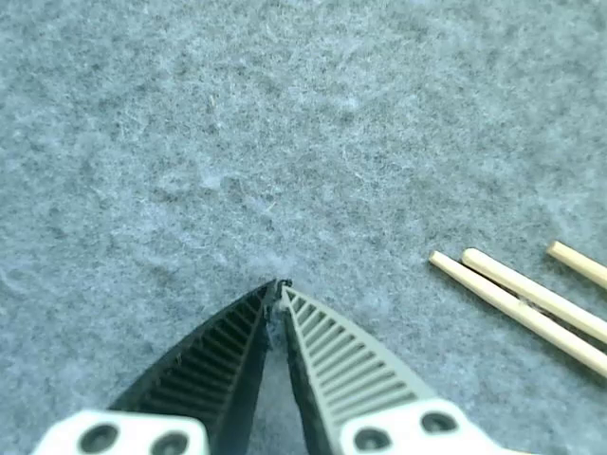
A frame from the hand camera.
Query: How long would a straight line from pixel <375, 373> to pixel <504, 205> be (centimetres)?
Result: 8.2
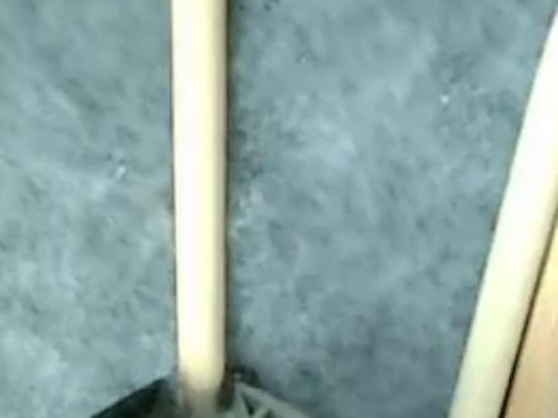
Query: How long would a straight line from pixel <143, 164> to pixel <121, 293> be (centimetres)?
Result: 1.7
